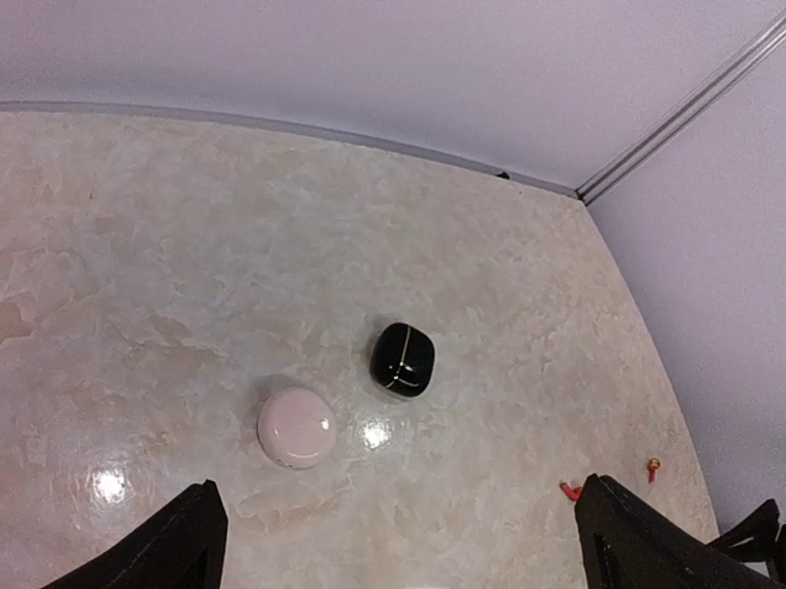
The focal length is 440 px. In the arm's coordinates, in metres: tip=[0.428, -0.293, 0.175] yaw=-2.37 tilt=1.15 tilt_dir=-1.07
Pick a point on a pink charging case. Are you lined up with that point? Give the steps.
Pink charging case: at (296, 426)
Going straight down, the gripper lands at: (246, 532)
Offset right in the image ≈ 0.019 m
Offset up in the image ≈ 0.065 m
Image right, in the arm's axes = (cos(yaw), sin(yaw)) = (cos(-2.37), sin(-2.37)) = (-0.717, -0.697)
Image up, in the arm's axes = (-sin(yaw), cos(yaw)) = (0.697, -0.717)
Move = offset right × image right + offset up × image up = 0.019 × (-0.717, -0.697) + 0.065 × (0.697, -0.717) = (0.032, -0.060) m
Target = tip + move = (0.428, -0.293) + (0.032, -0.060) = (0.460, -0.353) m
Length of the move = √(0.032² + (-0.060)²) = 0.068 m
Lined up (within 0.02 m)? 0.068 ≥ 0.02, so no
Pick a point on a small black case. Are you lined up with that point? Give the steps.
Small black case: at (402, 358)
Going straight down, the gripper lands at: (246, 532)
Offset right in the image ≈ 0.090 m
Offset up in the image ≈ 0.126 m
Image right, in the arm's axes = (cos(yaw), sin(yaw)) = (cos(-2.37), sin(-2.37)) = (-0.717, -0.697)
Image up, in the arm's axes = (-sin(yaw), cos(yaw)) = (0.697, -0.717)
Move = offset right × image right + offset up × image up = 0.090 × (-0.717, -0.697) + 0.126 × (0.697, -0.717) = (0.023, -0.153) m
Target = tip + move = (0.428, -0.293) + (0.023, -0.153) = (0.451, -0.446) m
Length of the move = √(0.023² + (-0.153)²) = 0.155 m
Lined up (within 0.02 m)? 0.155 ≥ 0.02, so no
